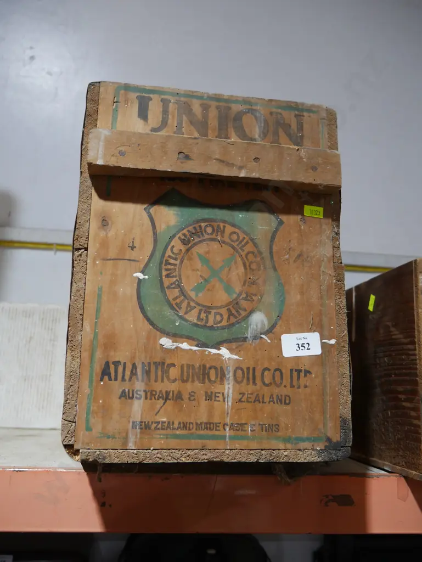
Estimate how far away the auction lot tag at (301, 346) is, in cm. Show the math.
Edges: (281, 346), (320, 343)
Real span: about 3.7 cm
Span in the image = sqrt((320 - 281)^2 + (346 - 343)^2) = 39 px
Focal length: about 450 px
Depth = focal length * real span / span in the image = 450 * 3.7 / 39 = 42.7 cm
